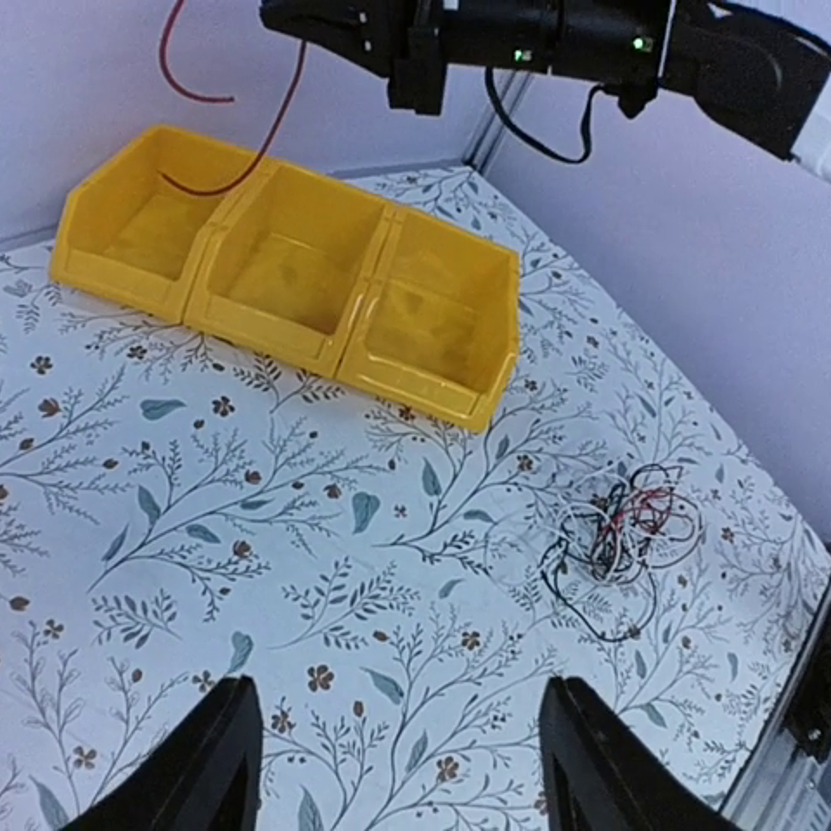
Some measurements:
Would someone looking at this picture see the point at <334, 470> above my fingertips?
yes
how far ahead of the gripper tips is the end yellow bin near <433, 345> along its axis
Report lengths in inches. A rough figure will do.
17 inches
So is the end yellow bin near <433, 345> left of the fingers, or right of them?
right
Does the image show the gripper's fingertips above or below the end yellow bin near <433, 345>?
below
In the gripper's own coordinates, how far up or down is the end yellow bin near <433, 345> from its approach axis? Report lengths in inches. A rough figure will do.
3 inches down
